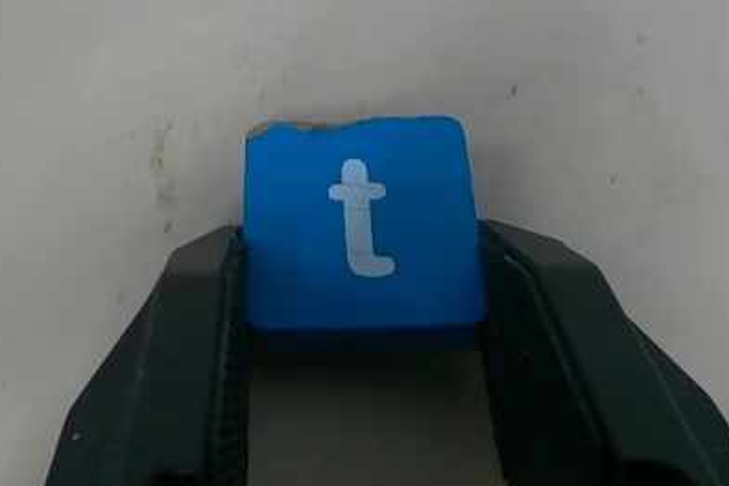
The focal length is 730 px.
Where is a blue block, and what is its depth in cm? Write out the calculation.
Location: (360, 220)
Edge pixels: (246, 238), (477, 228)
Size in the image = sqrt((477 - 246)^2 + (238 - 228)^2) = 231 px
Real size ≈ 2.9 cm
Distance = focal length * real size / size in the image = 730 * 2.9 / 231 = 9.2 cm
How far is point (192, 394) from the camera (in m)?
0.063
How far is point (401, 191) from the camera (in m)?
0.094
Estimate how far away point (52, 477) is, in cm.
6.0
